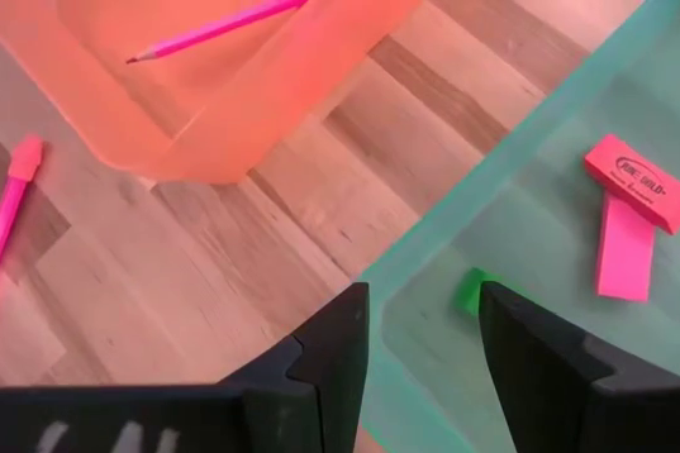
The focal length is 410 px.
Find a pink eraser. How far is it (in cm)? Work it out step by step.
Location: (628, 232)
Edge pixels: (621, 298), (630, 206)
Size in pixels = √((630 − 621)² + (298 − 206)²) = 92 px
Actual size ≈ 4.2 cm
Depth = focal length × actual size / size in pixels = 410 × 4.2 / 92 = 18.7 cm
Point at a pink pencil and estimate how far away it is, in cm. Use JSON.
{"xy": [172, 48], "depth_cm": 22.7}
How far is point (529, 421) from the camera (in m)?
0.077
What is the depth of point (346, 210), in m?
0.207
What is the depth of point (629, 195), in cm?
18.0
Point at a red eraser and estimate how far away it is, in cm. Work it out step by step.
Location: (633, 179)
Edge pixels: (627, 203), (653, 164)
Size in pixels = √((653 − 627)² + (203 − 164)²) = 47 px
Actual size ≈ 2.2 cm
Depth = focal length × actual size / size in pixels = 410 × 2.2 / 47 = 19.2 cm
